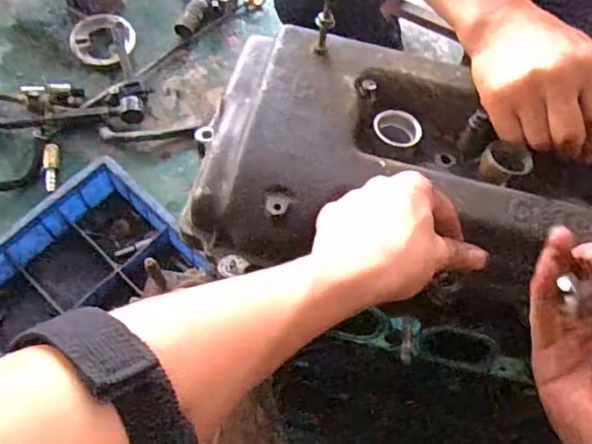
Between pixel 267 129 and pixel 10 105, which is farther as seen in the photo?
pixel 10 105

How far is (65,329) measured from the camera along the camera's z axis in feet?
0.604

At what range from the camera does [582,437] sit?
11.84 inches

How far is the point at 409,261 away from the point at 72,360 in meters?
0.190

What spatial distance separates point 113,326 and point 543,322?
0.742 ft

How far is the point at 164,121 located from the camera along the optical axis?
1109 millimetres

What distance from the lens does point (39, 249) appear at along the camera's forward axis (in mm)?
943

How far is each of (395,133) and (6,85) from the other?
912mm

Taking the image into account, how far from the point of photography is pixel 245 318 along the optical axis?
0.222m

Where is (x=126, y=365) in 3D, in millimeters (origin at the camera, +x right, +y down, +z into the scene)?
(-50, 43, 173)

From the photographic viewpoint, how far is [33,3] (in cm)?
122.8

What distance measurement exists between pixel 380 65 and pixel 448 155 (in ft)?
0.288

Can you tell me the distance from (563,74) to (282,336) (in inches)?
11.04

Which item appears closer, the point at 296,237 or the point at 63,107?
the point at 296,237

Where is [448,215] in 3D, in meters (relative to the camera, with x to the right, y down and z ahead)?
(0.099, -0.004, 0.376)

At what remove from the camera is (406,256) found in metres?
0.310

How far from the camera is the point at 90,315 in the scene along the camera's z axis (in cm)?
19.2

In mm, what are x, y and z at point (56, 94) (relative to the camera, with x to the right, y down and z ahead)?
(-448, -239, 1096)

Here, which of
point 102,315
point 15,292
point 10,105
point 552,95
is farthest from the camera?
point 10,105

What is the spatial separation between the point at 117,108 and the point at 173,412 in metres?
0.985

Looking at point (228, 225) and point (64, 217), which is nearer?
point (228, 225)

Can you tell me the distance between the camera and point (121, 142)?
1083mm

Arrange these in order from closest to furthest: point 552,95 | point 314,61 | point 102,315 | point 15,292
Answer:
point 102,315 → point 552,95 → point 314,61 → point 15,292
